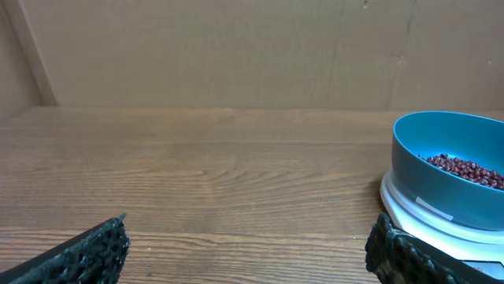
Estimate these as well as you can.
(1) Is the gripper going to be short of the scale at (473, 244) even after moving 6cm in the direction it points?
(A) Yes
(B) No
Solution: (A)
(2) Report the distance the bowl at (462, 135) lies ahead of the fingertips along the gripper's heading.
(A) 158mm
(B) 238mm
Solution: (B)
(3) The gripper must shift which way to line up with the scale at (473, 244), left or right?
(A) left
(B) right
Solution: (B)
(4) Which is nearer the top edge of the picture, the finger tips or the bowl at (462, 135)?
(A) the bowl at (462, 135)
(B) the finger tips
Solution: (A)
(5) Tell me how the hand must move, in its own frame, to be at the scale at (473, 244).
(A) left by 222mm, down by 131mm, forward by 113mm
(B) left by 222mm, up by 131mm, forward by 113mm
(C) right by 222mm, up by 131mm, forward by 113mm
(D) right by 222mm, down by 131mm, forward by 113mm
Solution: (D)
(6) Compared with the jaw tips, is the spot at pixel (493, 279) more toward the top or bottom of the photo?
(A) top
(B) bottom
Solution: (B)
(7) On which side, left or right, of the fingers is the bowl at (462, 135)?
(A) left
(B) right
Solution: (B)
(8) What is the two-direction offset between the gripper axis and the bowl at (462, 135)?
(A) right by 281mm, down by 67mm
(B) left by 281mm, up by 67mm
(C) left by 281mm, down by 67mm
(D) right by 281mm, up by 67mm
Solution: (A)
